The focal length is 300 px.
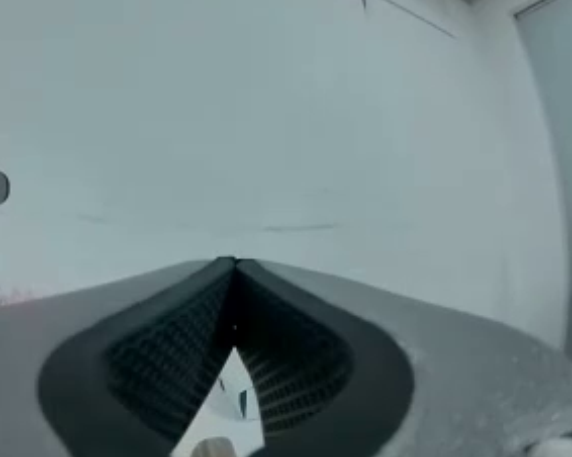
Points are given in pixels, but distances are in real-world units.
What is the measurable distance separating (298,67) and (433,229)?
82.8 cm

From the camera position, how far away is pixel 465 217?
136.2 centimetres

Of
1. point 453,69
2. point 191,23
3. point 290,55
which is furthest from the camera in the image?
point 453,69

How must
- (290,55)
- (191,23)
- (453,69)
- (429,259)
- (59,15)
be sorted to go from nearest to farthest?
(59,15) < (191,23) < (290,55) < (429,259) < (453,69)

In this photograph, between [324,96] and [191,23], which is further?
[324,96]

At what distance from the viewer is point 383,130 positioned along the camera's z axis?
1.08 meters

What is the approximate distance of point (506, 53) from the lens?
1.54 m

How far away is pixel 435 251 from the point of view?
123.1 centimetres

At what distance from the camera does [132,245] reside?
0.67 metres

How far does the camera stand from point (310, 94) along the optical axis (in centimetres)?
90.8

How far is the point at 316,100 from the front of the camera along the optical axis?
3.024ft

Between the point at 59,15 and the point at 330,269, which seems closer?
the point at 59,15

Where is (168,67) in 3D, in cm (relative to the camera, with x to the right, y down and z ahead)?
(-30.3, -40.2, 67.0)

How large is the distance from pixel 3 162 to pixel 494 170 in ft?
6.76

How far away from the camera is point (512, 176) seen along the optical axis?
170.2cm

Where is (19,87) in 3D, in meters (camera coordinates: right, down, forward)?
(-0.610, -0.273, 0.486)

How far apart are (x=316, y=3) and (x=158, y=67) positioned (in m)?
0.68

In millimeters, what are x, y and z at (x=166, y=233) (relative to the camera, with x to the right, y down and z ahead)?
(-278, 22, 708)

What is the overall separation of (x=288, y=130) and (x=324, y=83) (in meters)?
0.23

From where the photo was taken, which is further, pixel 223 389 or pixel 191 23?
pixel 191 23

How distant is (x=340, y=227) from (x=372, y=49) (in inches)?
28.26

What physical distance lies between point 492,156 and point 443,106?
0.50m

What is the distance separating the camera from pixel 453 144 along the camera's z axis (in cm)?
133.6
